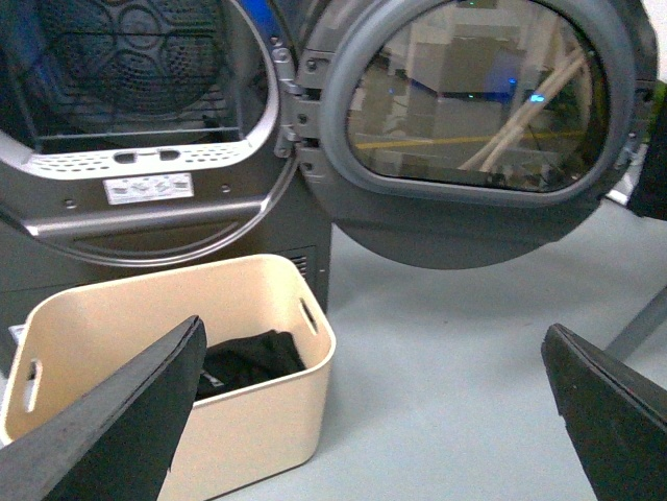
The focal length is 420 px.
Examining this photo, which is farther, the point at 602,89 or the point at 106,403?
the point at 602,89

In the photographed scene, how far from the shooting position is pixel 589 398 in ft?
0.274

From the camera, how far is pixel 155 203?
0.649 m

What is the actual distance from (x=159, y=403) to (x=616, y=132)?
2.146ft

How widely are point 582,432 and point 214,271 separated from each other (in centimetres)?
63.0

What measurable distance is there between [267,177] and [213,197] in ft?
0.306

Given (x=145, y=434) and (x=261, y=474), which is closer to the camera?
(x=145, y=434)

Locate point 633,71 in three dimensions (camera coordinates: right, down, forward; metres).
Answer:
(0.371, -0.229, 0.510)

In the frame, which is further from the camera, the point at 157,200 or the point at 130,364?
the point at 157,200

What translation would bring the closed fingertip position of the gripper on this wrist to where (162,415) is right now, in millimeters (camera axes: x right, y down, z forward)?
(-43, 12, -22)

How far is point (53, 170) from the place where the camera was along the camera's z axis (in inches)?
23.63

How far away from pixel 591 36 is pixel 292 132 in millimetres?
391

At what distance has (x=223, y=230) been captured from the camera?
2.265 ft

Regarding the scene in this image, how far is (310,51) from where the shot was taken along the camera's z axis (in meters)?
0.531

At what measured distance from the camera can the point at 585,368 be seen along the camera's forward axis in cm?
8.4

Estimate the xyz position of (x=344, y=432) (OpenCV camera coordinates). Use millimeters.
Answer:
(18, 278, 655)

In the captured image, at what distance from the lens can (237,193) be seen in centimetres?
68.0

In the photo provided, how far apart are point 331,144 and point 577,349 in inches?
20.31

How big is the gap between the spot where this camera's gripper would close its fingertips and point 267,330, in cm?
64.9

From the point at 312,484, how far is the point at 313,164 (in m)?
0.454

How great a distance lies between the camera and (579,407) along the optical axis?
0.086 m

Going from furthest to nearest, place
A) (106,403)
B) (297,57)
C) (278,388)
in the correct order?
1. (297,57)
2. (278,388)
3. (106,403)

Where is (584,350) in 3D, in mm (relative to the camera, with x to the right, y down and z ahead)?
(53, 20, 87)

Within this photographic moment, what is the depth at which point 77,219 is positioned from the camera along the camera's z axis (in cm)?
61.6

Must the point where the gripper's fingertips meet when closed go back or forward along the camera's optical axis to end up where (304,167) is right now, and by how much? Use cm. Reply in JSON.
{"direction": "forward", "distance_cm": 51.2}

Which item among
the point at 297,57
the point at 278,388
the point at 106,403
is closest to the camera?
the point at 106,403

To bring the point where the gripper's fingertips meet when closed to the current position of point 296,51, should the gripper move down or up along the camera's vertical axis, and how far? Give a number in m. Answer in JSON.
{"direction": "up", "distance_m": 0.297}
